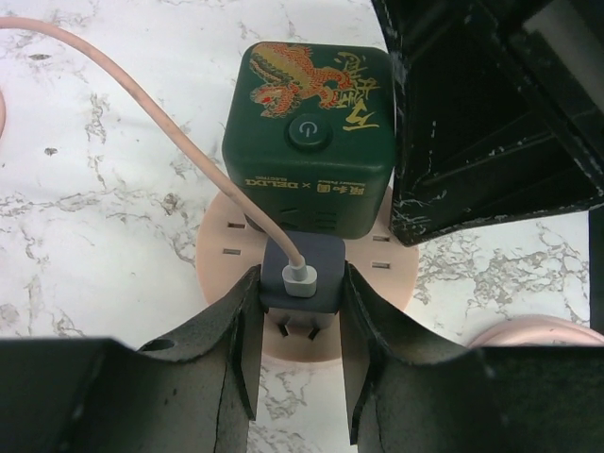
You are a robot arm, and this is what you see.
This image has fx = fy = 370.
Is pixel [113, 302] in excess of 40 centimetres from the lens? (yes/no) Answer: no
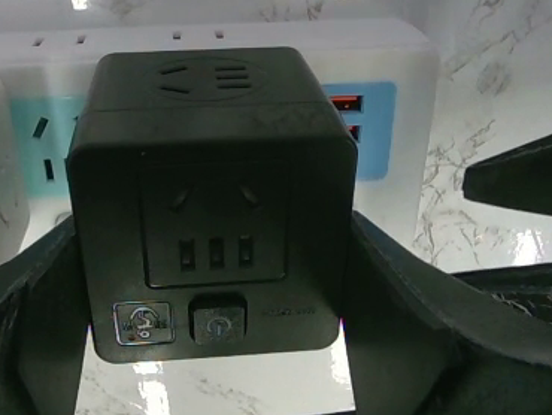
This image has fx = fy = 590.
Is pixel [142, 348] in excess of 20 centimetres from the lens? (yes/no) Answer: no
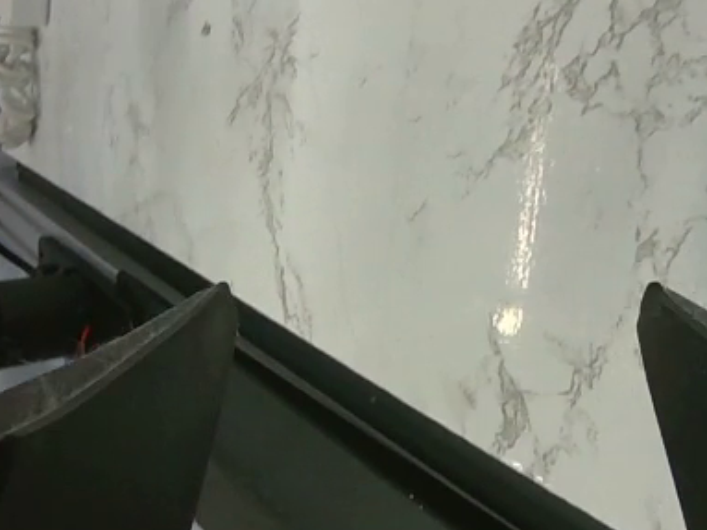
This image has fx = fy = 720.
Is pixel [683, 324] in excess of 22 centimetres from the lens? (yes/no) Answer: no
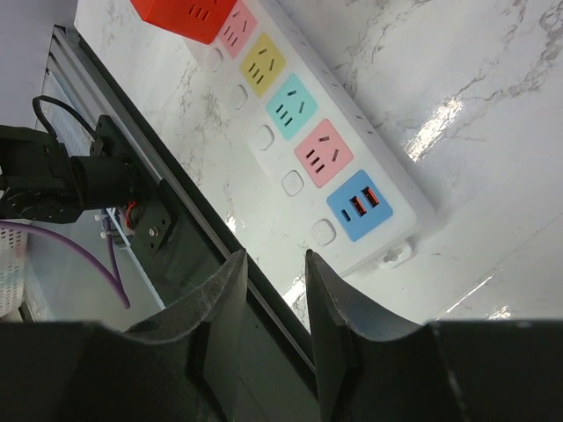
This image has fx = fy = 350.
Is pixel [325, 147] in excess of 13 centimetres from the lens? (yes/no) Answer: yes
